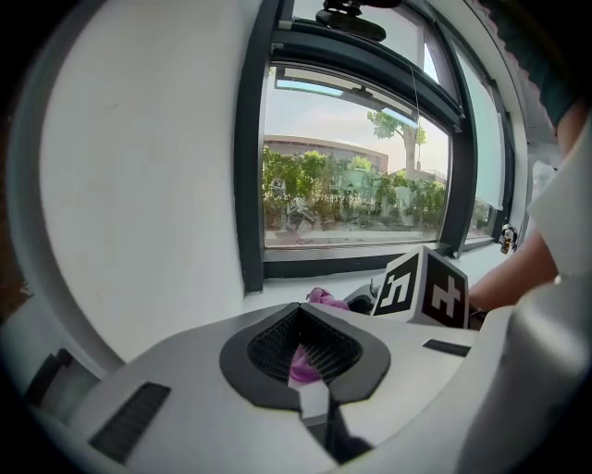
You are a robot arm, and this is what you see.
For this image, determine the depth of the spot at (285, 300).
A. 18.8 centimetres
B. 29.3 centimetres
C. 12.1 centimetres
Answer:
B
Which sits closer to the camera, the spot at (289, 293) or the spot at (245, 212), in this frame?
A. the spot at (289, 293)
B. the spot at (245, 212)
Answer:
B
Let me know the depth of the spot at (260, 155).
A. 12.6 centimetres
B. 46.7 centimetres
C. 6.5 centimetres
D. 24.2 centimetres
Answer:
D
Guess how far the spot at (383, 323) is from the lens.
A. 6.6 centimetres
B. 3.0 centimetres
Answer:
A
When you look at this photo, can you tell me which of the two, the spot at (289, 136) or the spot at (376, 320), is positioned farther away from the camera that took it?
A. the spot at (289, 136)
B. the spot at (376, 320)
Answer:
A
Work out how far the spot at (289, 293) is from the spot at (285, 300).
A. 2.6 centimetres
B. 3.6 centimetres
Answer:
A
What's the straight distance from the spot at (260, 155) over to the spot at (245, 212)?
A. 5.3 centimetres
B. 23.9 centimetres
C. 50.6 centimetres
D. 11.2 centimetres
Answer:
D
